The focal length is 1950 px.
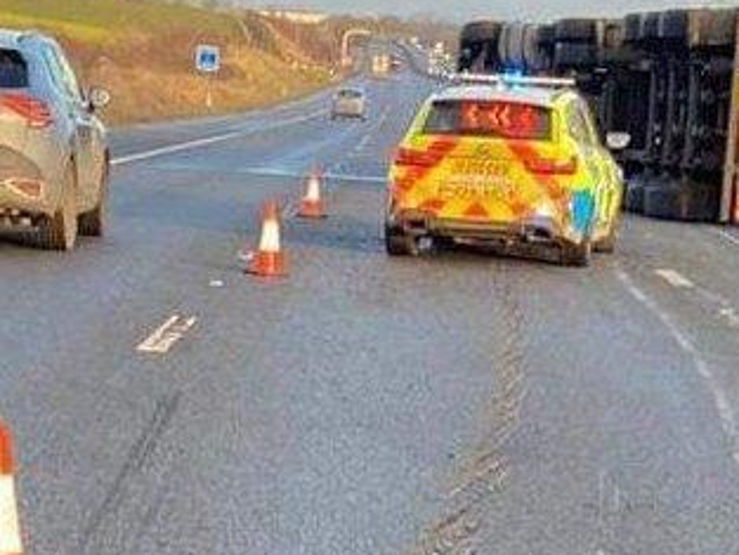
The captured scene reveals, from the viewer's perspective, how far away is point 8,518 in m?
5.57

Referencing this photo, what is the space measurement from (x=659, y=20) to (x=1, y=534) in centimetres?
2290

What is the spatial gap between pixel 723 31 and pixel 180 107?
5360 centimetres

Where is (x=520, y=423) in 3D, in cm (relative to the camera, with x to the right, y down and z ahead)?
(72, 70, 948)

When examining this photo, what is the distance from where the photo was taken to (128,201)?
23703 millimetres

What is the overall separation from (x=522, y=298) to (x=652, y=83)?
46.5ft

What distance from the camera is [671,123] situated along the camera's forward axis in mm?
27523

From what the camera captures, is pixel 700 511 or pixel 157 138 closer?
pixel 700 511

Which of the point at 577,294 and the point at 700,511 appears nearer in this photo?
the point at 700,511

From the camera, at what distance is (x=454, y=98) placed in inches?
699

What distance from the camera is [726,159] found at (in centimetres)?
2471

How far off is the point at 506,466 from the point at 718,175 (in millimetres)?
17623

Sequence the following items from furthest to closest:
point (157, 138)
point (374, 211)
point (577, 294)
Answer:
point (157, 138) > point (374, 211) > point (577, 294)

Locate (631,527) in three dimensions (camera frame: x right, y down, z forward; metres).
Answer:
(0.96, 0.92, 7.34)

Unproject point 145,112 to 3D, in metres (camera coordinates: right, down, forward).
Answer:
(-7.95, -5.86, 68.76)

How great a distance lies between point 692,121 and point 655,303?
11375 millimetres

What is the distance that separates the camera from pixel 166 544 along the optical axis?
6.63 metres

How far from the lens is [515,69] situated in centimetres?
3612

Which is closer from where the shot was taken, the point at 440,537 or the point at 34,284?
the point at 440,537

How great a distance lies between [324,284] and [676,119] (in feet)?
42.5

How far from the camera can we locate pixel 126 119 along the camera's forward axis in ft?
202

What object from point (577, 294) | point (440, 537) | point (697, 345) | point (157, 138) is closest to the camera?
point (440, 537)

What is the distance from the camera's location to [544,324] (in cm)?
1364
